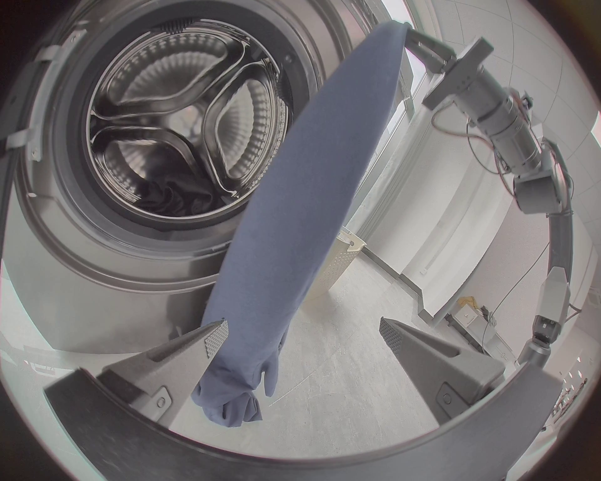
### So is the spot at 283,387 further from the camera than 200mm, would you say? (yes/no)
yes

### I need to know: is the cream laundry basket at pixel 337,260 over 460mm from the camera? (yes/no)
yes

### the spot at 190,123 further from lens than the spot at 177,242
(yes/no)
yes

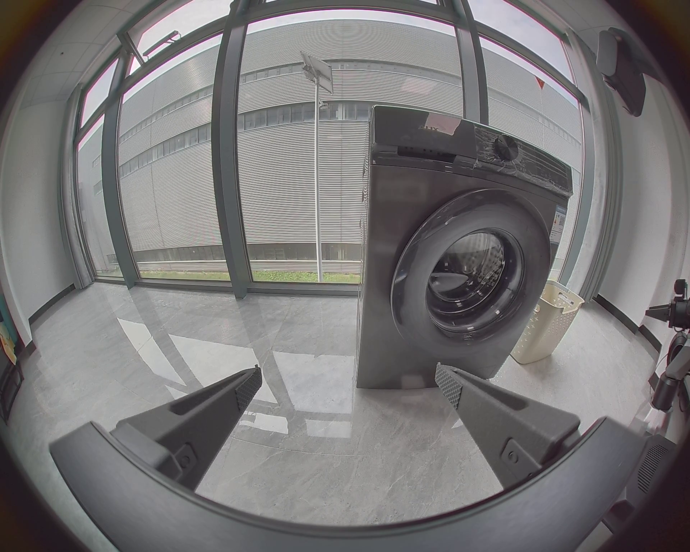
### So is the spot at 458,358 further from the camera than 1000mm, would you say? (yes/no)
no

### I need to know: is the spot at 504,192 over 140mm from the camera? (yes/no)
yes

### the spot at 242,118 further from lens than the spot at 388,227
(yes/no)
yes

